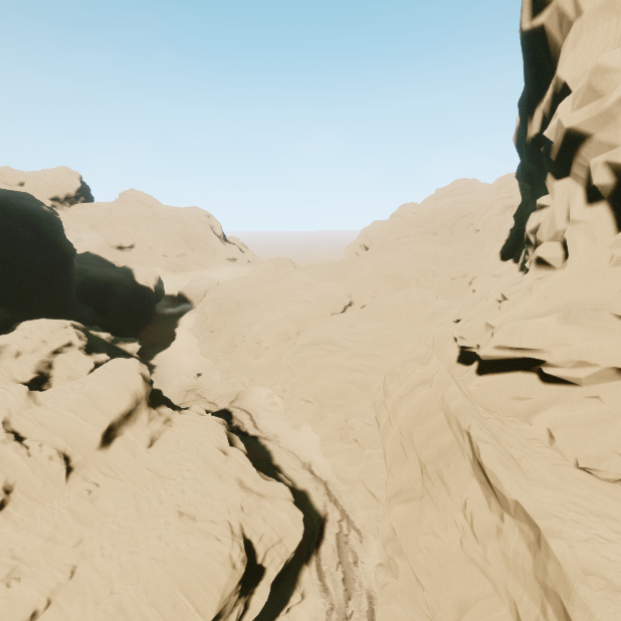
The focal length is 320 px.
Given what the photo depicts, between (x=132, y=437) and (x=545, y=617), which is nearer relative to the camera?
(x=545, y=617)

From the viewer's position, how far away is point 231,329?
51.8m

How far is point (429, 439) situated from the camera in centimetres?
1243

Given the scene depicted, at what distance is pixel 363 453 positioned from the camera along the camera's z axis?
28988 mm

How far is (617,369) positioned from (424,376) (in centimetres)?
618

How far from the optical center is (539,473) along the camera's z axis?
30.0 ft

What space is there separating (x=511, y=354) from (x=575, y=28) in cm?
943

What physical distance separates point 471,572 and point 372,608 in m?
13.7

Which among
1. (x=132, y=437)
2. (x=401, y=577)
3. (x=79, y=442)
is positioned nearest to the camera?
(x=401, y=577)

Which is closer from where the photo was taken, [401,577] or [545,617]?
[545,617]

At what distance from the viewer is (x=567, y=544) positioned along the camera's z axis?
7.27m

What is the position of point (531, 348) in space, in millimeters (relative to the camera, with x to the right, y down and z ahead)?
(7065, 1197, 10367)

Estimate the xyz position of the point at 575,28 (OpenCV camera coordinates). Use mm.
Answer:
(7297, -7774, 8895)

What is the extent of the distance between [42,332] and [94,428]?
24.4 metres

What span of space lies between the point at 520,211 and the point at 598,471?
45.7ft

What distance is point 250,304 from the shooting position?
53.5 metres

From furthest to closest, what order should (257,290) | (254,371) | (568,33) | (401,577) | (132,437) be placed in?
(257,290), (254,371), (132,437), (401,577), (568,33)

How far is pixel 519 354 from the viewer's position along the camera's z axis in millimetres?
10687

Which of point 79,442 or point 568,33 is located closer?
point 568,33

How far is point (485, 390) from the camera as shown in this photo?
40.0 ft

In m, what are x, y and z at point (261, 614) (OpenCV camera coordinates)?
(-2.99, 18.64, 19.78)

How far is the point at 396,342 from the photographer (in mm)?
33440

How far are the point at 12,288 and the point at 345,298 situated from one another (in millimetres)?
46469
